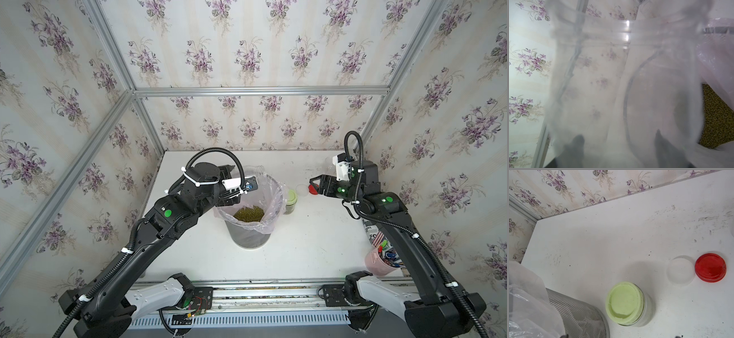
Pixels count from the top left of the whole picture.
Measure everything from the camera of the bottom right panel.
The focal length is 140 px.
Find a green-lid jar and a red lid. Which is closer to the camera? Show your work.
Green-lid jar: at (629, 303), depth ≈ 27.9 cm
Red lid: at (710, 267), depth ≈ 32.1 cm
Compare the depths: 27.9 < 32.1
Answer: green-lid jar
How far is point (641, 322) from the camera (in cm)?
29.9
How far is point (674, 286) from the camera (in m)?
0.351
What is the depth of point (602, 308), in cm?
42.1
